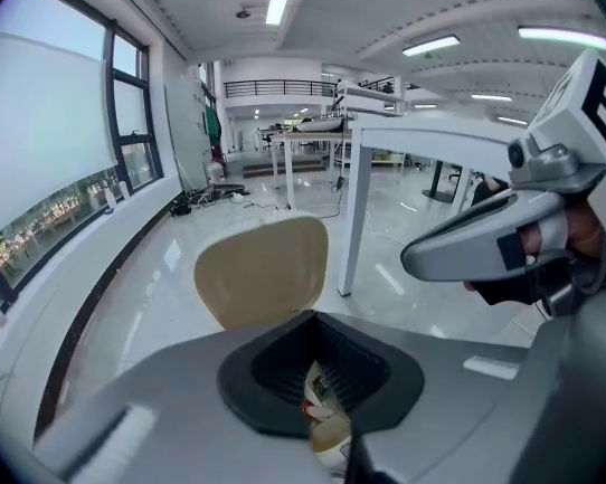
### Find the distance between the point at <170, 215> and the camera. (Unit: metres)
1.836 metres

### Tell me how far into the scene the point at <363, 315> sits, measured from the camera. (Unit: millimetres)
727 millimetres

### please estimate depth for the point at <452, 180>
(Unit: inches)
123.8 inches

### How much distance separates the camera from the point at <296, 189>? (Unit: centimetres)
235.7 centimetres

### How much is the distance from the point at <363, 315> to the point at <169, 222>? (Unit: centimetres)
210.8 centimetres

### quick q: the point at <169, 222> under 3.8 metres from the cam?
yes

